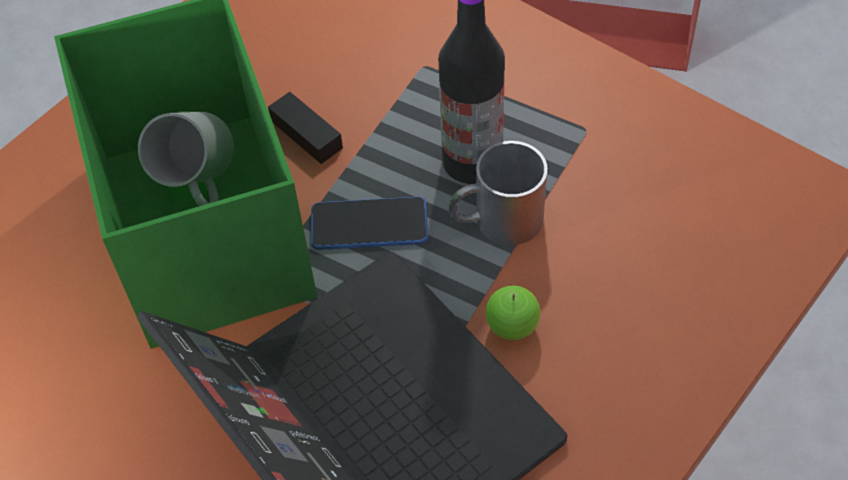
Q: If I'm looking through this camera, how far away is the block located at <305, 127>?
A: approximately 156 cm
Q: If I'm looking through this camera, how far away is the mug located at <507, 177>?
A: approximately 150 cm
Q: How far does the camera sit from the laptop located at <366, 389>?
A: approximately 136 cm
